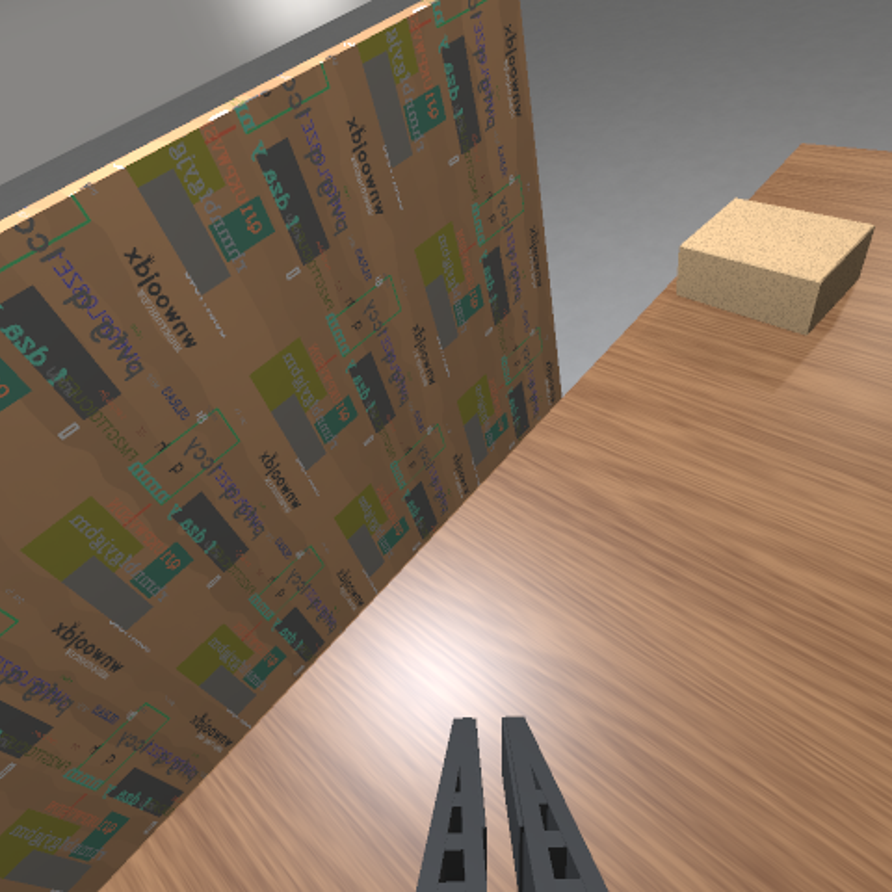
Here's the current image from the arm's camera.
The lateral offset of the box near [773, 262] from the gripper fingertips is 16.1cm to the right.
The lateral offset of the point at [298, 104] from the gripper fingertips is 10.8cm to the left.
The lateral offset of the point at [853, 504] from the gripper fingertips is 15.9cm to the right.
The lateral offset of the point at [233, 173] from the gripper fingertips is 14.9cm to the left.
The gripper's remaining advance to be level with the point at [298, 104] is 34.7cm.
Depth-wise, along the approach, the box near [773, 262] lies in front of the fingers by 20.0cm.
